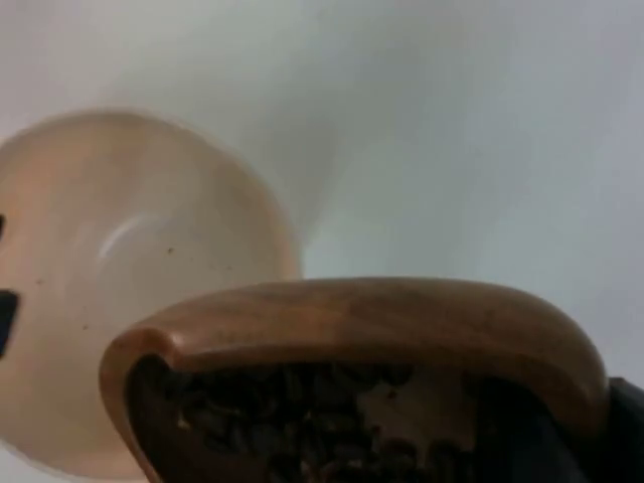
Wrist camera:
Q1. How far back from the lens is the bowl at x=132, y=273 (cm)?
A1. 34.3 centimetres

Q2. Can you tell how far the cup at x=382, y=333 is from the camera (cm)?
A2. 10.4 centimetres

Q3. I'd like to know the distance between the cup at x=382, y=333 and the bowl at x=132, y=273. Give it in cm.
A3. 26.5 centimetres

Q4. How far is it from the spot at x=167, y=19 over to the spot at x=569, y=199 (cm)?
A4. 24.8 centimetres

Q5. In terms of distance to the camera, which is greater: the spot at x=182, y=461 or the spot at x=167, y=19?
A5. The spot at x=167, y=19

